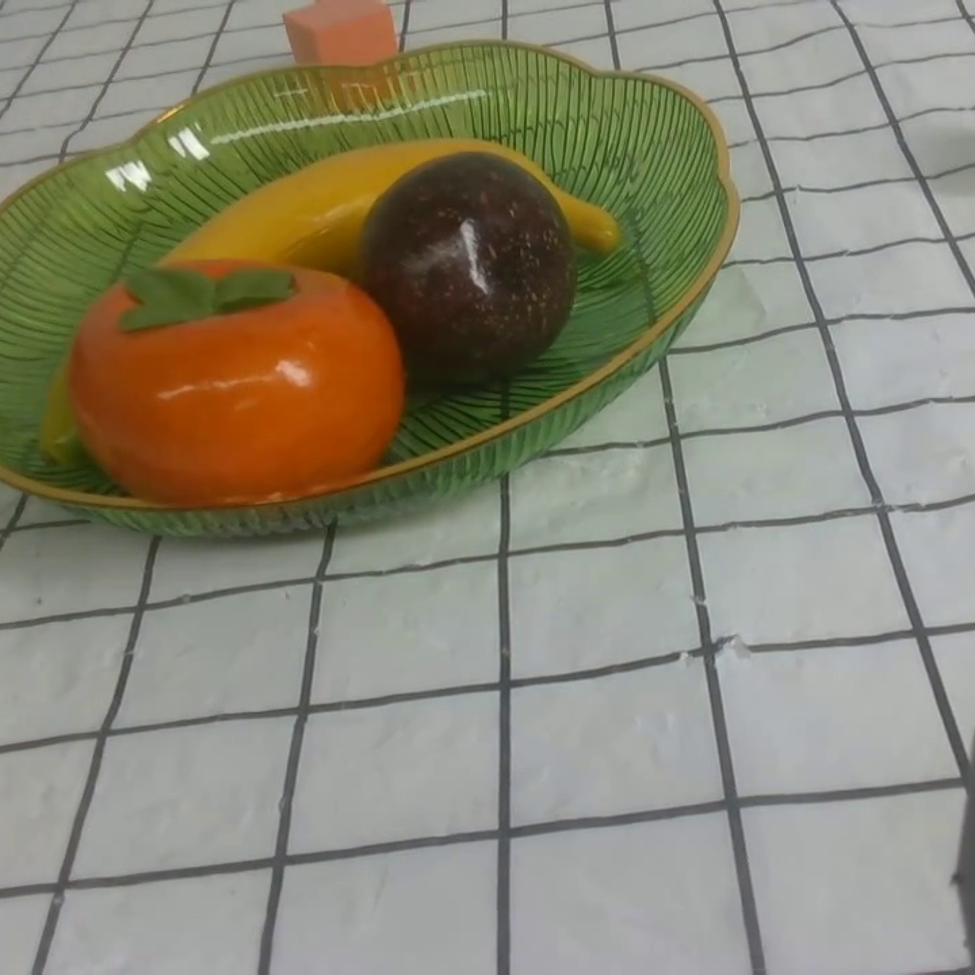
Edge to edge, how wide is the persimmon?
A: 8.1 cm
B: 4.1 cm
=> A: 8.1 cm
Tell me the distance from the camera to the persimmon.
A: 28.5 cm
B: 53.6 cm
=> A: 28.5 cm
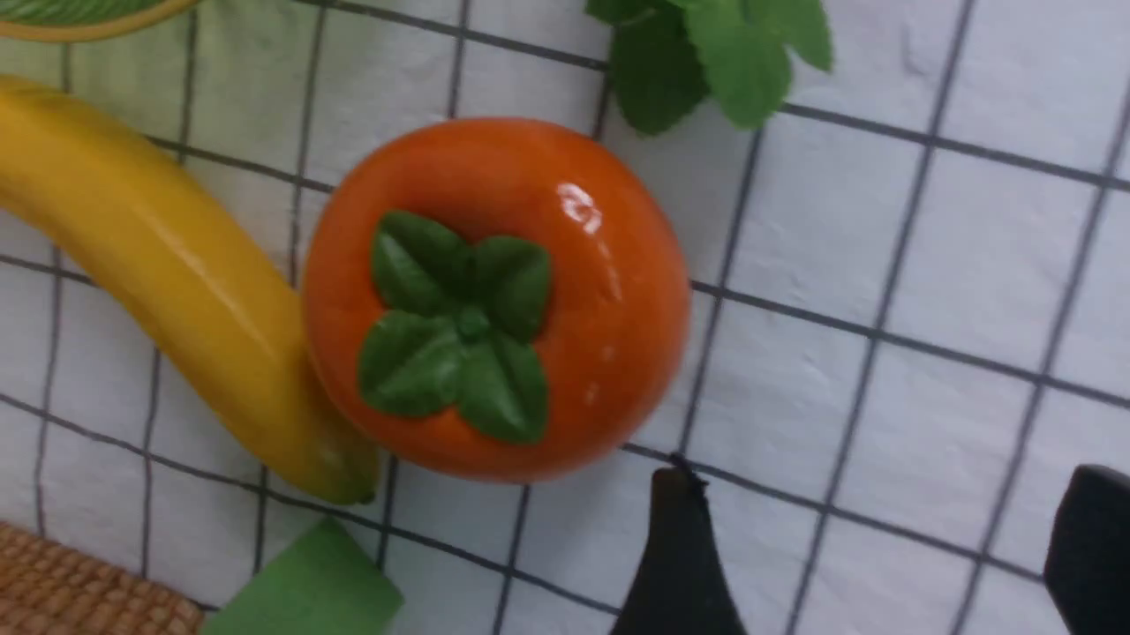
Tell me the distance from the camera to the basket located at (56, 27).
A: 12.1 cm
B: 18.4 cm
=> B: 18.4 cm
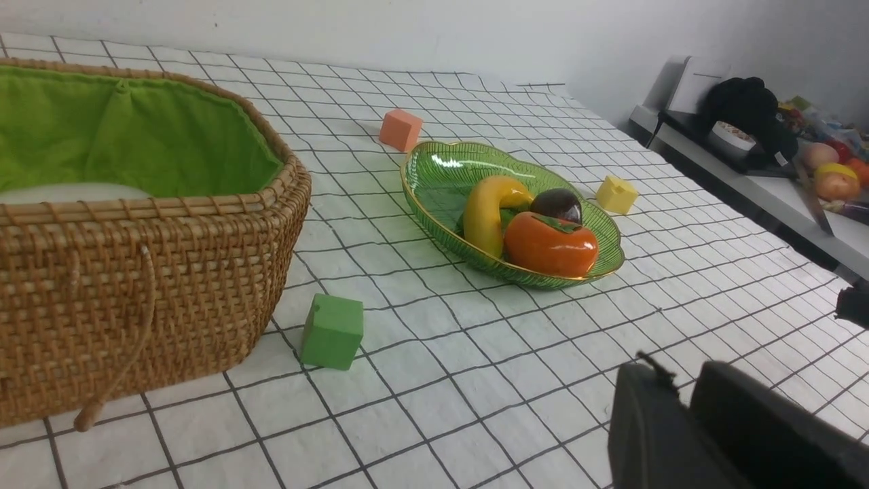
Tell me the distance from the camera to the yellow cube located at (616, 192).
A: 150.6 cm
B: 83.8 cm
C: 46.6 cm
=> B: 83.8 cm
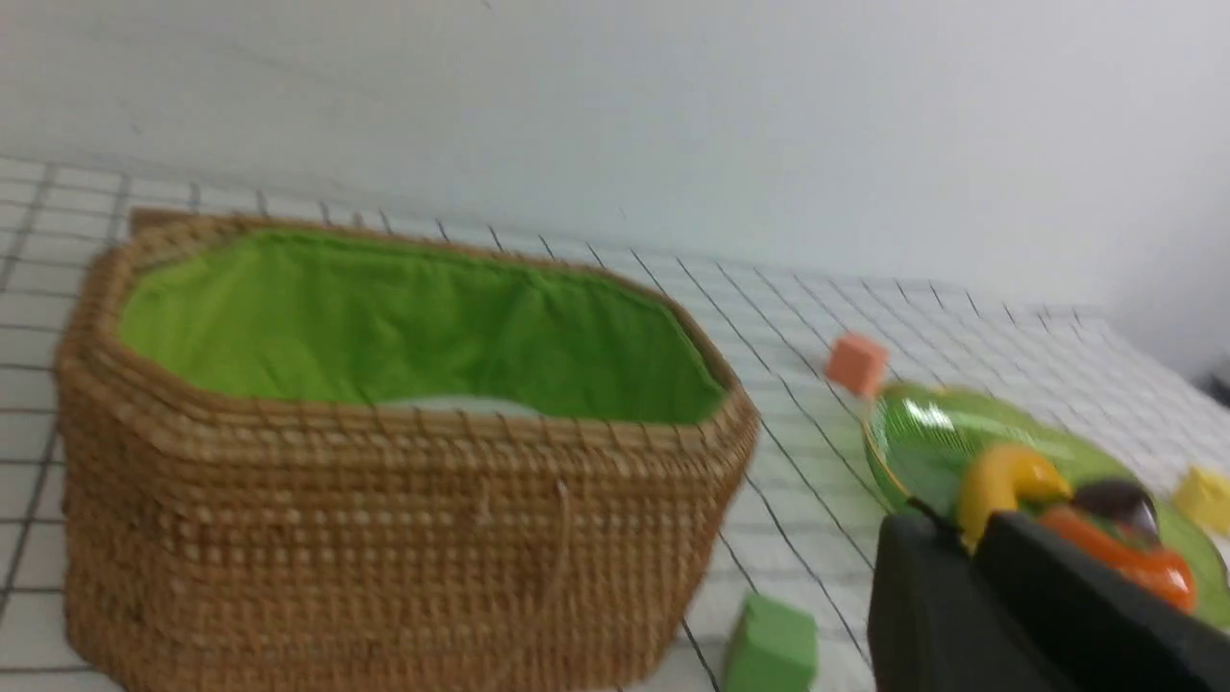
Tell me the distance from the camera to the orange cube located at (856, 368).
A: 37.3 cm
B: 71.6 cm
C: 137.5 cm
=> B: 71.6 cm
